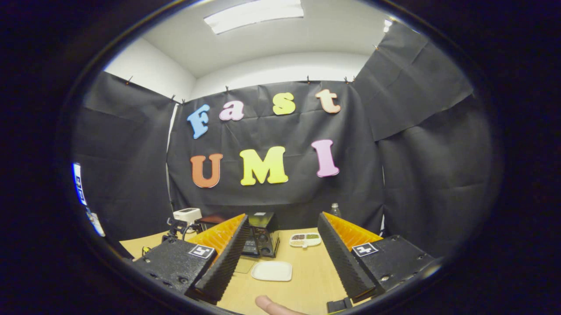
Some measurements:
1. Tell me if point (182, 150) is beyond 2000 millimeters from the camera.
nope
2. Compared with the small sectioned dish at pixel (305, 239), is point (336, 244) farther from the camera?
nope
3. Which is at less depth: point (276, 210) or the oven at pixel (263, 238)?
the oven at pixel (263, 238)
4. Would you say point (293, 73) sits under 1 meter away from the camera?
nope
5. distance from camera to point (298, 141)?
about 103.6 centimeters
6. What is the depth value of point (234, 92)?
about 114.8 centimeters
